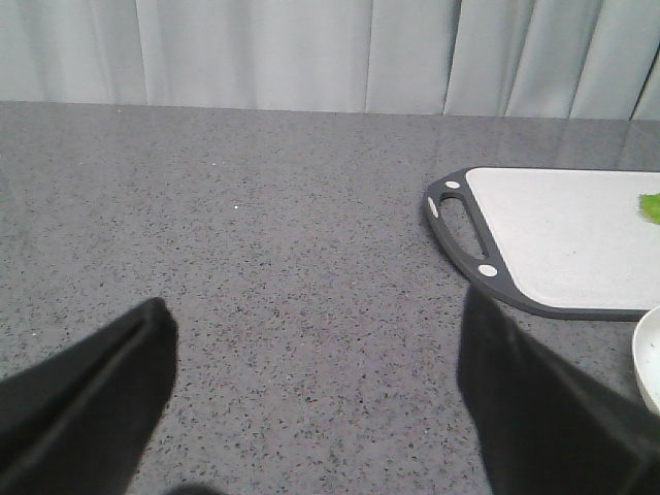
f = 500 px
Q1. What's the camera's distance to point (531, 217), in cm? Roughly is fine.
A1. 50 cm

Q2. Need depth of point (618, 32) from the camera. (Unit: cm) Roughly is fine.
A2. 69 cm

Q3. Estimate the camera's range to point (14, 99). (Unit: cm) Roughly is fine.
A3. 74 cm

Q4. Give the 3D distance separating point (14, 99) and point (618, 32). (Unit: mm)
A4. 848 mm

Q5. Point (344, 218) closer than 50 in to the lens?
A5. yep

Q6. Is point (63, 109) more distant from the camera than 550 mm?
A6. yep

